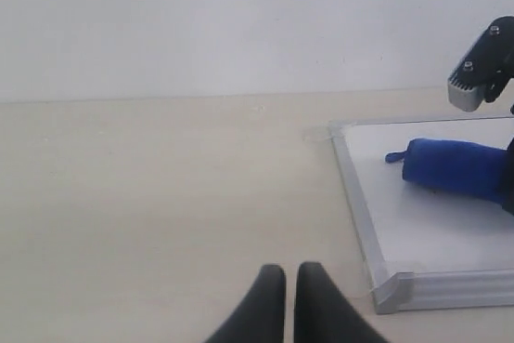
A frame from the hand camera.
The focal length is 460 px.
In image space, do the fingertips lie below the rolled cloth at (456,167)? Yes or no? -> Yes
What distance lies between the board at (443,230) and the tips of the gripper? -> ~30.8 cm
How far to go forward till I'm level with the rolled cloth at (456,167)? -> ~30.4 cm
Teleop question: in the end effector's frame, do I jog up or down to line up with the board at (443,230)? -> Down
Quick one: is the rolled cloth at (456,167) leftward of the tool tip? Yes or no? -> No
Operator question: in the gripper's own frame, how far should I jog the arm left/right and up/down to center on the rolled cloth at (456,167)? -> Right: 15.0 cm, down: 5.2 cm
